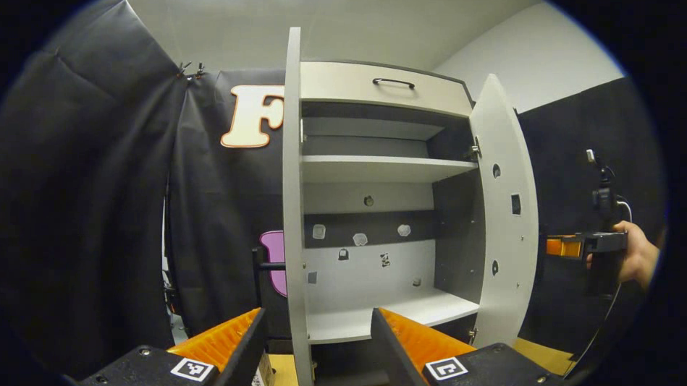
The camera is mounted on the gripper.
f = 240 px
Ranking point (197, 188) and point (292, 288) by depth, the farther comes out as point (197, 188).
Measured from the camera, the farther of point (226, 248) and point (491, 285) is point (226, 248).
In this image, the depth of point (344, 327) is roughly 0.472 m.
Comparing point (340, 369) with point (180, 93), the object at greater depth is point (180, 93).
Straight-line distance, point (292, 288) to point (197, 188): 0.671 m.
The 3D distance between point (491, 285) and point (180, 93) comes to 1.246 m.
